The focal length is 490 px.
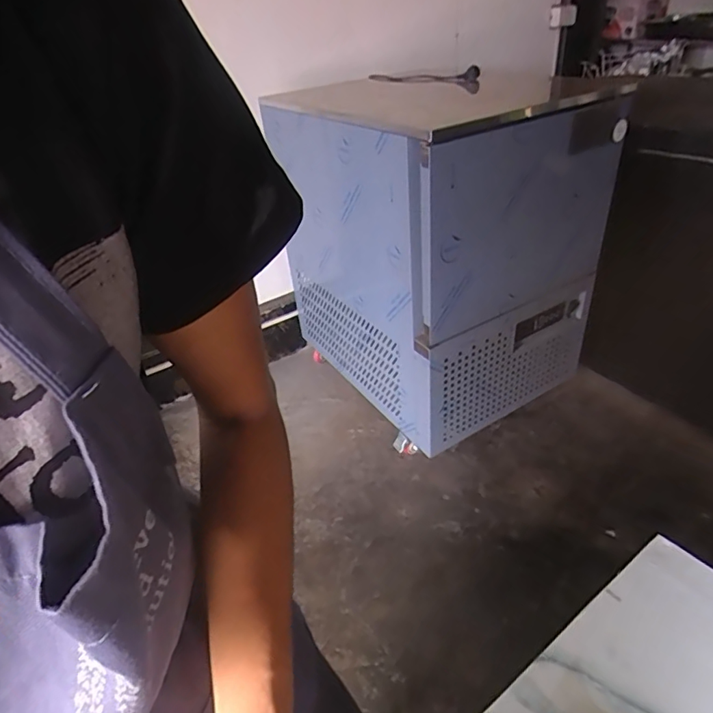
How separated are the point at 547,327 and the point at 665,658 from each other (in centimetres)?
101.2

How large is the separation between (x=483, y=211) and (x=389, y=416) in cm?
64.5

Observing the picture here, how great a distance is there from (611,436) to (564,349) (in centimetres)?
28.6

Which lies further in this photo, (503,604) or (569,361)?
(569,361)

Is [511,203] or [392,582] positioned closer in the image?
[511,203]

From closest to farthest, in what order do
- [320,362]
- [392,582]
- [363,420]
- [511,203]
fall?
[511,203] → [392,582] → [363,420] → [320,362]

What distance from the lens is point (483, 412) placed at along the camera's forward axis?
4.538ft

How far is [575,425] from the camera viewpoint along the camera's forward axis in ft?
4.791

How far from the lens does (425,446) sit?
1360mm

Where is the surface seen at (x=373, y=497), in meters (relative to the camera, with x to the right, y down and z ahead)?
(0.051, 0.411, 1.425)

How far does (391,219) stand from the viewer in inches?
44.52

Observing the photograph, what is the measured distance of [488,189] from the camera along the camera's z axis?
1.122 metres

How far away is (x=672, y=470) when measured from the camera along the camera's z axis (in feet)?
4.350

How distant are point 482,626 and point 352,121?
3.918 feet

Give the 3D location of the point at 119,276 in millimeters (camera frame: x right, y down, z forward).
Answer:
(-87, -29, 179)

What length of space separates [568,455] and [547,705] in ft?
3.690

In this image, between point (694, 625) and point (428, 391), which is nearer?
point (694, 625)

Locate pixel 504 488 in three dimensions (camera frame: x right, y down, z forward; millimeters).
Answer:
(404, 361, 1337)

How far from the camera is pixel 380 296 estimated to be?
51.27 inches

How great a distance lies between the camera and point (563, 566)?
1186mm

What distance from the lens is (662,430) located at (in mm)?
1361

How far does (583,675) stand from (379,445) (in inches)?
44.23

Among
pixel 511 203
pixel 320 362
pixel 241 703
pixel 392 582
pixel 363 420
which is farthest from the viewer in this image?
pixel 320 362
